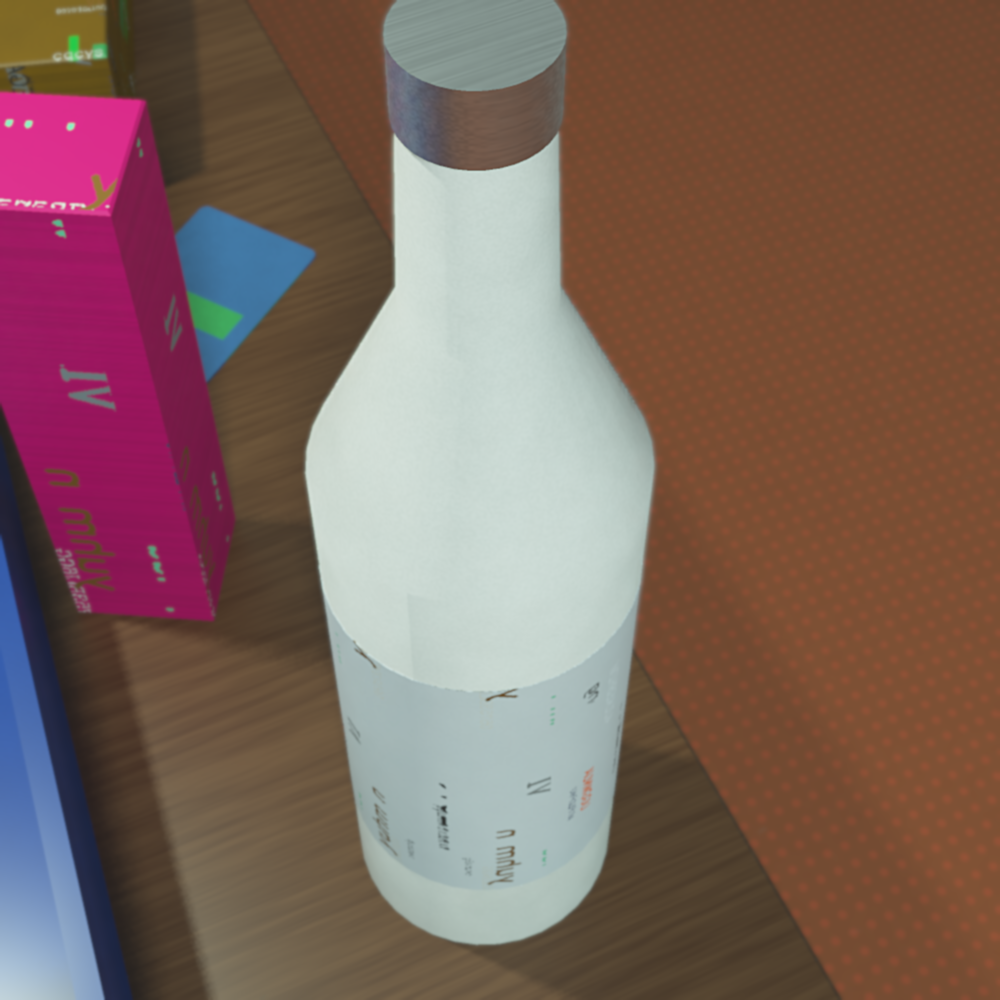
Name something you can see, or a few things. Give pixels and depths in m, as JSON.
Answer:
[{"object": "box", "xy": [107, 360], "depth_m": 0.456}]

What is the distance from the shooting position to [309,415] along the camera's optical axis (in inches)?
24.19

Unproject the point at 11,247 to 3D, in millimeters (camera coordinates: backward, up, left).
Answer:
(-423, 63, 122)

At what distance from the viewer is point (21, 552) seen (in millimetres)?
550

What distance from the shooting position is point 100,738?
21.16 inches

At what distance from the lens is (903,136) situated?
1.789 m

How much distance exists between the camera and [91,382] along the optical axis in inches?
18.29

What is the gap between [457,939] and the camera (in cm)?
49.7

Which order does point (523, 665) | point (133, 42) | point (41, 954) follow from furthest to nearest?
point (133, 42) → point (41, 954) → point (523, 665)

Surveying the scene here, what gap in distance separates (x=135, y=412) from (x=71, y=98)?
88 millimetres

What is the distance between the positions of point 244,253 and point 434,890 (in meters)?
0.290

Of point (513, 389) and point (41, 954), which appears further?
point (41, 954)

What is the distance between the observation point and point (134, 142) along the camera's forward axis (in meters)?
0.428

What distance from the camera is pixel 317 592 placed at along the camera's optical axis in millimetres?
570

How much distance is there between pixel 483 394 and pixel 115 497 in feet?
0.715

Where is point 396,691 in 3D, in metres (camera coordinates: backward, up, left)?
(-0.387, -0.044, 0.024)

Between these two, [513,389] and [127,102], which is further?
[127,102]

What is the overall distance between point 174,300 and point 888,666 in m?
1.038
